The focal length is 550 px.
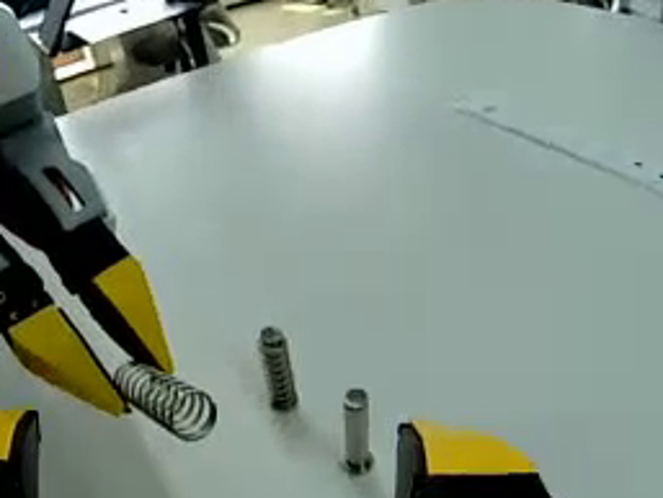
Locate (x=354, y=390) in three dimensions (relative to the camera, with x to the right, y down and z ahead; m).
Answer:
(0.013, 0.065, 0.248)

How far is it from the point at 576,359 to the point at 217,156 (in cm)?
42.4

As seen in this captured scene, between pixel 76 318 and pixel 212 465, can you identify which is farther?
pixel 76 318

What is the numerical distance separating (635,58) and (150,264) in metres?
0.76

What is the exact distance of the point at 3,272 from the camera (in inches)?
6.86

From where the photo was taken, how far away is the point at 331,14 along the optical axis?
13.509 ft

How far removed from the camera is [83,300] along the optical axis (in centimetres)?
20.1

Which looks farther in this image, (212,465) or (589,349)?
(589,349)

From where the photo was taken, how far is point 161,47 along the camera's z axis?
245.1 cm

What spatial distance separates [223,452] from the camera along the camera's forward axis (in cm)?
28.8

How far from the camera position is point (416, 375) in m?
0.33

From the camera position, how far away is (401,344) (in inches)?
13.71

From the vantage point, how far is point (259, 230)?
0.46m

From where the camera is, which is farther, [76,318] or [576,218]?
[576,218]

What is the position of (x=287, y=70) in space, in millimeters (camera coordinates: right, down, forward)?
(-62, -272, 808)

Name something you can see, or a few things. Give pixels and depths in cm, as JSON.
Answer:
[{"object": "held spring", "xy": [171, 401], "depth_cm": 16.3}]

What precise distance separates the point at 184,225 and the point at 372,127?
0.25m

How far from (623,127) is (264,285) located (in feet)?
1.45
